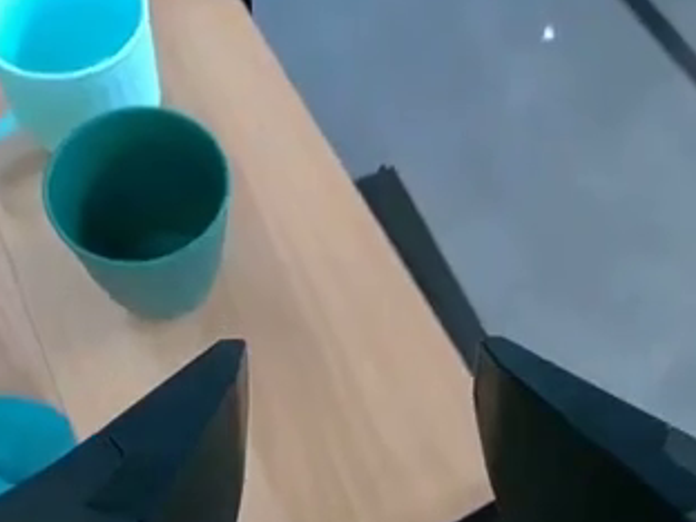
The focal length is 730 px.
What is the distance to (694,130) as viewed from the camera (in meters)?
1.761

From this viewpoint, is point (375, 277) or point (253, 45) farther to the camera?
point (253, 45)

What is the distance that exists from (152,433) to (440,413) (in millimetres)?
324

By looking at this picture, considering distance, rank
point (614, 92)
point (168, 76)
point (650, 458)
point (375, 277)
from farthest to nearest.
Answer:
point (614, 92), point (168, 76), point (375, 277), point (650, 458)

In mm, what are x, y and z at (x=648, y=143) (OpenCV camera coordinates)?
(696, -275, 1728)

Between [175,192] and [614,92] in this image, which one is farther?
[614,92]

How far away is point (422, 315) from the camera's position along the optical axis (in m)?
0.404

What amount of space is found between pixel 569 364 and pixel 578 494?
1.467 metres

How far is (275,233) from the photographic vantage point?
0.413 metres

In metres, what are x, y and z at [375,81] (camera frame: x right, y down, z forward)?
(0.063, -0.427, 1.717)

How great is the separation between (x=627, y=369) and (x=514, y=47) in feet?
2.704

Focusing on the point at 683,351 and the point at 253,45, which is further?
the point at 683,351

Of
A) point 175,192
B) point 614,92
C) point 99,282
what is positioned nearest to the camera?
point 99,282

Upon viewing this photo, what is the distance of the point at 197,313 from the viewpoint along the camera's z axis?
0.392m

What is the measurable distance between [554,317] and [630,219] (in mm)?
312

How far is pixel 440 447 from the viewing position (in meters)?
0.376

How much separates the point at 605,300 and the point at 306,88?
0.809m

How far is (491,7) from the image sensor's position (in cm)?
185.9

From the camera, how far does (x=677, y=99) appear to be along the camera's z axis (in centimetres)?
179.5

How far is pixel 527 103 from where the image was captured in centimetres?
173.7

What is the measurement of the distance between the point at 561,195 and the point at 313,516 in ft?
4.586

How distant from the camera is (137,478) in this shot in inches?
2.46

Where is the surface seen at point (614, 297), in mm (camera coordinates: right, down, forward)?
(551, 75, 1545)
